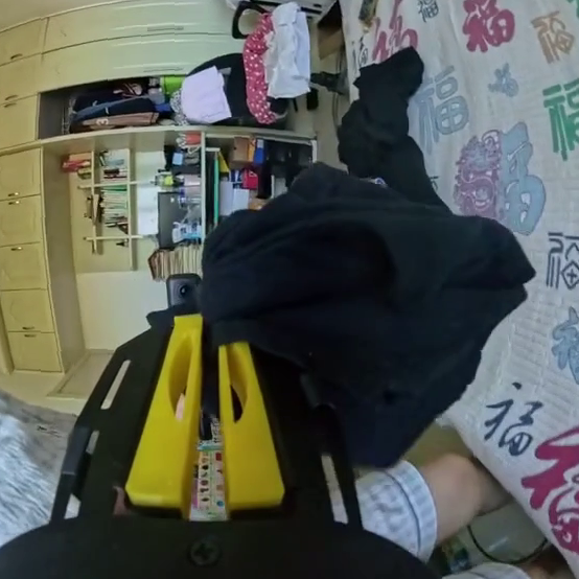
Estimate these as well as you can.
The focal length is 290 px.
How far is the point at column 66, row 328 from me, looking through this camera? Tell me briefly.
Roughly 2.35 m from the viewpoint.
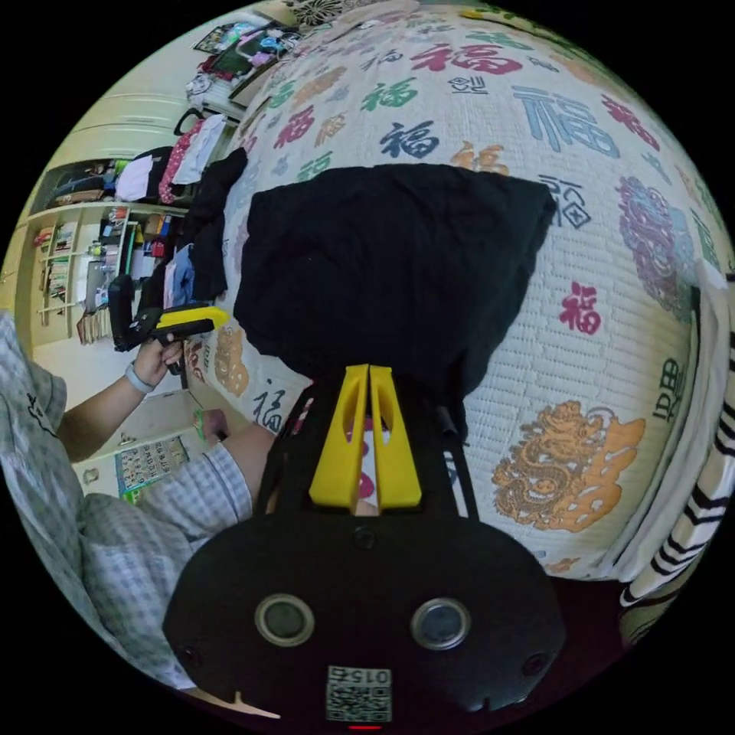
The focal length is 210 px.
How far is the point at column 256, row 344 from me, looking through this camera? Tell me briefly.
Roughly 0.39 m from the viewpoint.
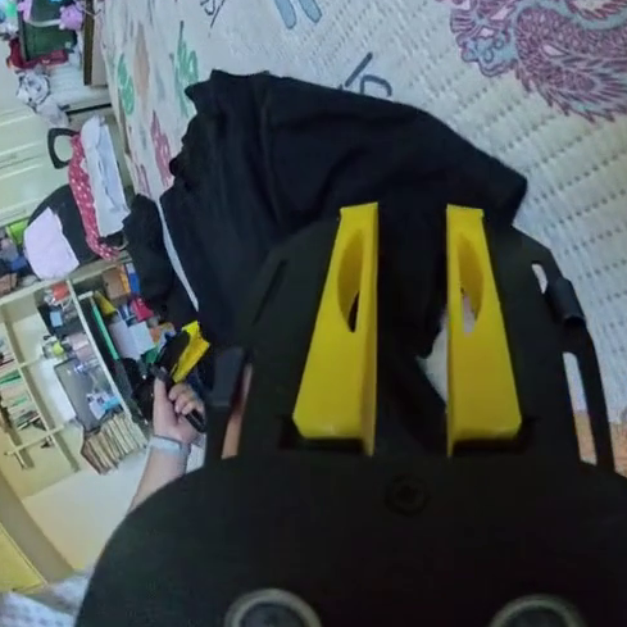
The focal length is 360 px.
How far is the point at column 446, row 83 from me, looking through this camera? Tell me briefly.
Roughly 0.14 m from the viewpoint.
